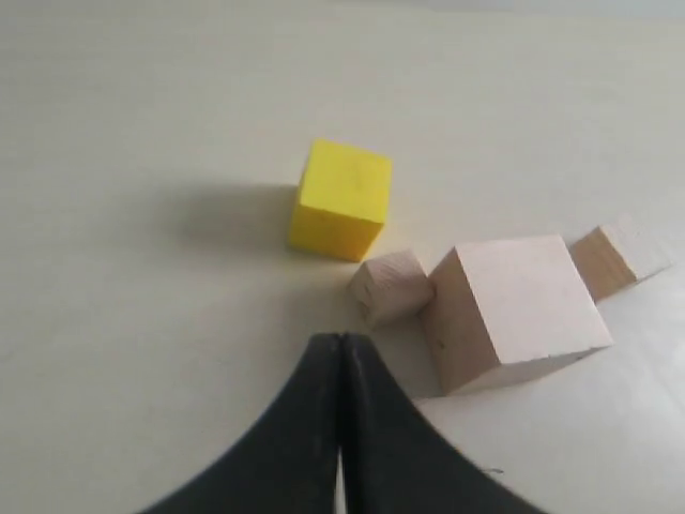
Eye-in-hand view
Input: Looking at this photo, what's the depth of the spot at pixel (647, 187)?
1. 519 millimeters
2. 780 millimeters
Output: 1
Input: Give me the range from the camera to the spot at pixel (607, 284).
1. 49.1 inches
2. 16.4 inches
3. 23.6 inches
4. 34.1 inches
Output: 2
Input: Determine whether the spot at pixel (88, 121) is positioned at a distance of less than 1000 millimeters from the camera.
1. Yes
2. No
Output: 1
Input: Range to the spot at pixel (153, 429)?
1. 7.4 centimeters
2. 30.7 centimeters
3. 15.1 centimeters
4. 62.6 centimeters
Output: 2
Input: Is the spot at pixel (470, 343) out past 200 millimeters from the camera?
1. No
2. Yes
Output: 2
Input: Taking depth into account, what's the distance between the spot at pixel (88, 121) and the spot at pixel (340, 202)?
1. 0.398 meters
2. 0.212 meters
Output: 2
